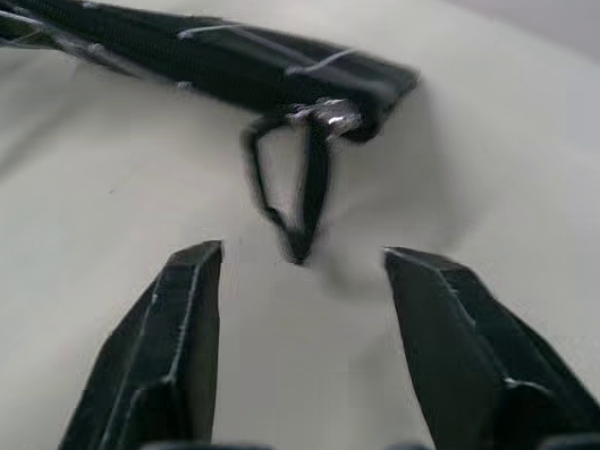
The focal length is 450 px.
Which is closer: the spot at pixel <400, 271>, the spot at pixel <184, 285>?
The spot at pixel <184, 285>
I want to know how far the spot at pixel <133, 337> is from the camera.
6.3 cm
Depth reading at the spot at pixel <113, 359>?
6.1 cm
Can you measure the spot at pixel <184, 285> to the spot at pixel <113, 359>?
1.6 cm
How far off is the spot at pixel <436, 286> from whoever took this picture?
7.8 cm
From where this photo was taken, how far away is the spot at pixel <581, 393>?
6.5 cm
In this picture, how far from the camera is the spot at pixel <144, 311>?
6.8 cm
